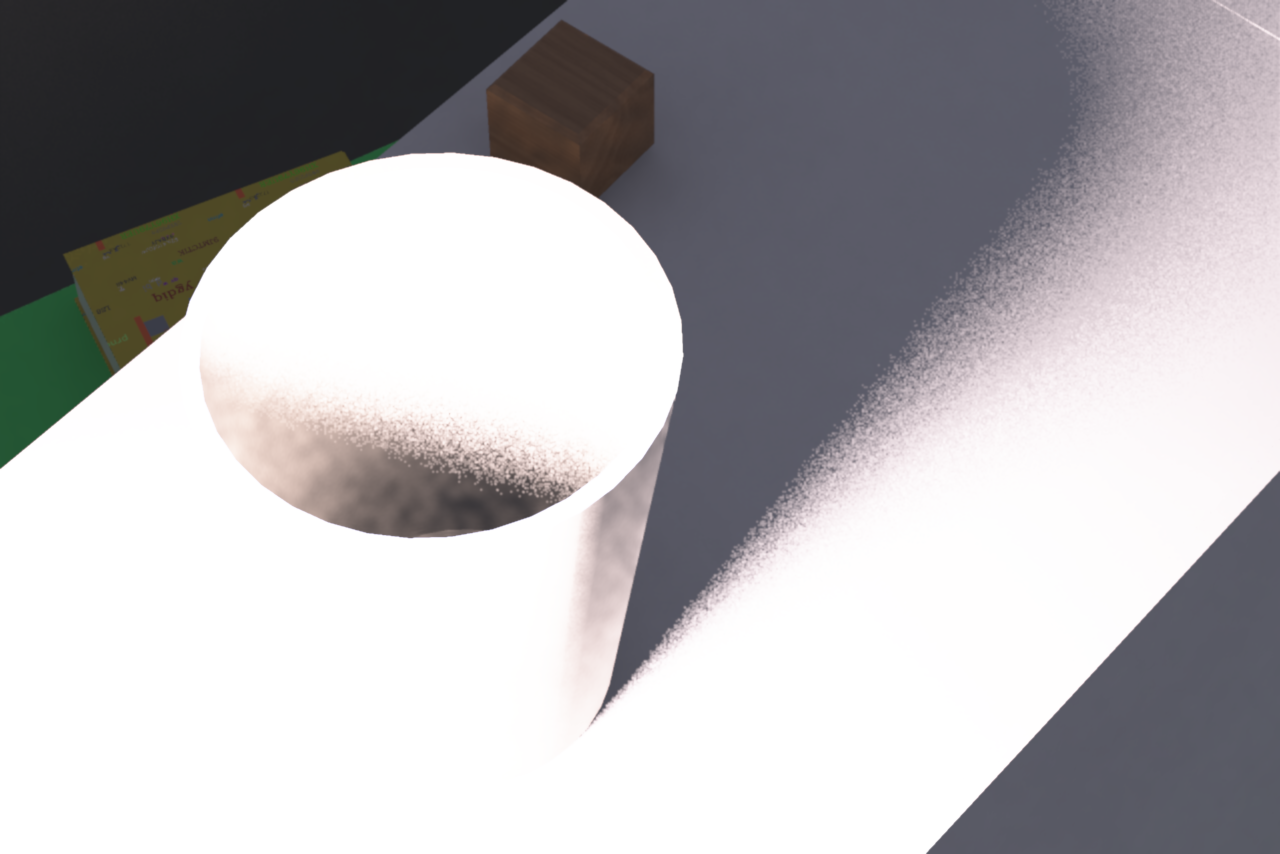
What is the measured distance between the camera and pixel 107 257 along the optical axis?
131.5 centimetres

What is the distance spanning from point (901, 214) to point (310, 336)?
144 millimetres

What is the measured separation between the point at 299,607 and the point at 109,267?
2.757ft

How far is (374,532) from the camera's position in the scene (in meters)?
0.559

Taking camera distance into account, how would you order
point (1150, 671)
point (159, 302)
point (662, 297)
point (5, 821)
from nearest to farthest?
point (662, 297) → point (5, 821) → point (1150, 671) → point (159, 302)

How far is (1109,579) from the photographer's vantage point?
564 millimetres

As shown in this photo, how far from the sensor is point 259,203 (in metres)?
1.331

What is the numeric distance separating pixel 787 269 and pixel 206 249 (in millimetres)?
743

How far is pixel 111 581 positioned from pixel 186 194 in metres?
1.337

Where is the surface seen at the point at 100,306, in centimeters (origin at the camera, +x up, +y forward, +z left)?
(4.9, 130.0, 22.1)

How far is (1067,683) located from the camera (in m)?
0.552

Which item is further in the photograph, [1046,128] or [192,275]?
[192,275]

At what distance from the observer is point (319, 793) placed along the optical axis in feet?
1.771

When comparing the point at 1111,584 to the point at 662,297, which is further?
the point at 1111,584

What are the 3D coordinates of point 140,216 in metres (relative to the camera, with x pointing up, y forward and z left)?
(0.124, 1.873, 0.295)

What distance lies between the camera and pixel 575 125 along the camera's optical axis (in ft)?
1.957

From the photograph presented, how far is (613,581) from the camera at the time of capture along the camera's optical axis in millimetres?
501
